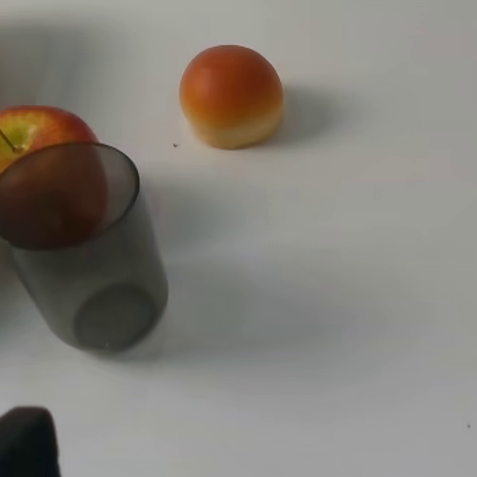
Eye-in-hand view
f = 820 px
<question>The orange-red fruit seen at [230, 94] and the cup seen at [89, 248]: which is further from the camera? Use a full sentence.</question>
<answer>In this photo, of the orange-red fruit seen at [230, 94] and the cup seen at [89, 248], the more distant one is the orange-red fruit.</answer>
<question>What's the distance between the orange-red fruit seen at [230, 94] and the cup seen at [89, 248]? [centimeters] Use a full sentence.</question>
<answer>The actual distance between the orange-red fruit seen at [230, 94] and the cup seen at [89, 248] is close to 18.0cm.</answer>
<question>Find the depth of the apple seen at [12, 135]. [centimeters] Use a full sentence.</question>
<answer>From where the picture was taken, the apple seen at [12, 135] is about 44.9cm away.</answer>
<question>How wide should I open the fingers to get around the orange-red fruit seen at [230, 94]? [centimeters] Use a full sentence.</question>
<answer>The real-world width of the orange-red fruit seen at [230, 94] is close to 6.5cm.</answer>
